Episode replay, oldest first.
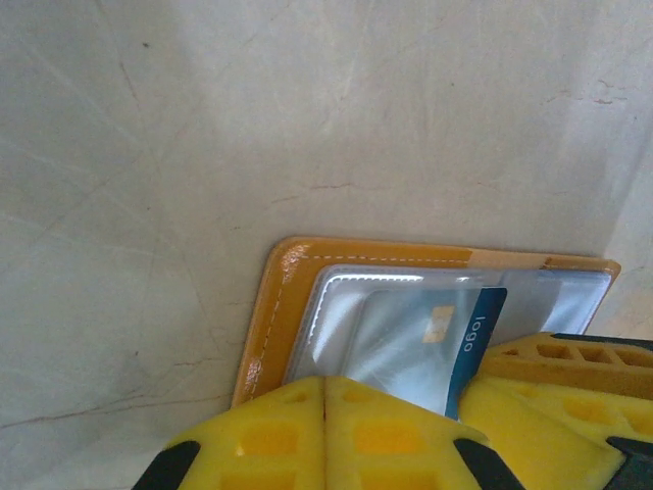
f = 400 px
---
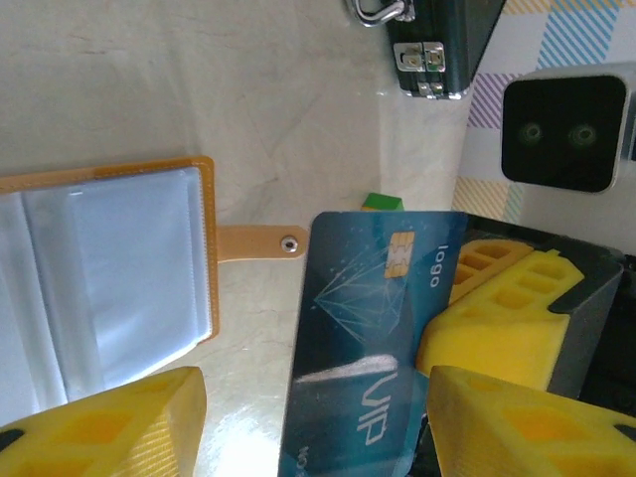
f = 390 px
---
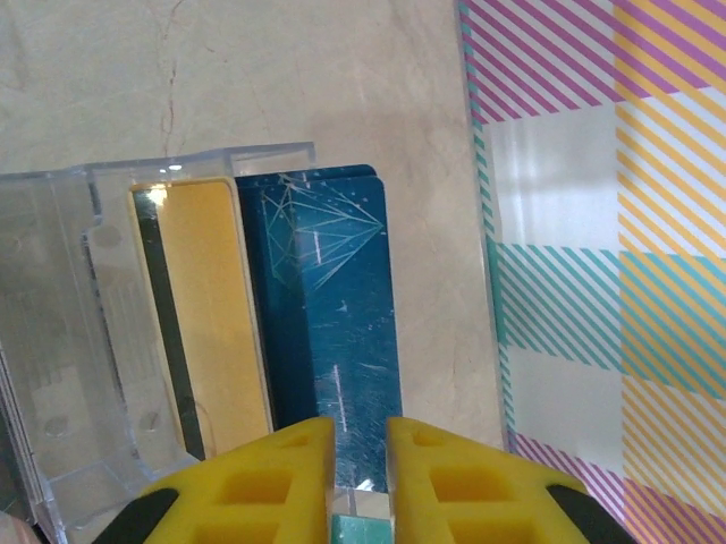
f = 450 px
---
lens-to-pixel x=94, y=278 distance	169 mm
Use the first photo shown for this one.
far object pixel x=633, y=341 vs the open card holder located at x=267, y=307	pixel x=633, y=341
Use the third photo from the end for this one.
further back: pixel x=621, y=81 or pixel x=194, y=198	pixel x=621, y=81
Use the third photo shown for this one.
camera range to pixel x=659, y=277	257 mm
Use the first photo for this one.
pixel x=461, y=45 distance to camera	78 mm
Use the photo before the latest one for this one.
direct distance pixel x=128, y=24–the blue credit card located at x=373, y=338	150 mm
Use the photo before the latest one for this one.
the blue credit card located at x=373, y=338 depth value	94 mm
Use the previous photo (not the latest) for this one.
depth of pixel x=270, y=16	214 mm
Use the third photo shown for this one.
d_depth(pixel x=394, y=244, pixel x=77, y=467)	90 mm
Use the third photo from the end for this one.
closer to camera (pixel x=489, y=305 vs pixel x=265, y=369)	pixel x=265, y=369
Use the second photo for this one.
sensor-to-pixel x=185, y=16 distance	171 mm
